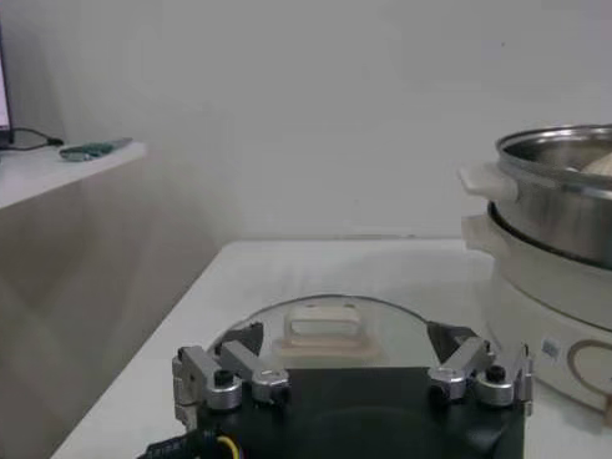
<question>i need the depth for the surface at (x=11, y=341)
1) 1771 mm 2) 1025 mm</question>
<answer>2)</answer>
<question>When you look at this picture and think about how far things are from the camera, which would you say is nearer, the surface at (x=521, y=137) or the surface at (x=566, y=334)?
1) the surface at (x=521, y=137) 2) the surface at (x=566, y=334)</question>
<answer>2)</answer>
<question>What is the distance between the camera and the surface at (x=146, y=101)?
1) 1321 mm 2) 433 mm 3) 757 mm 4) 2308 mm</question>
<answer>3)</answer>
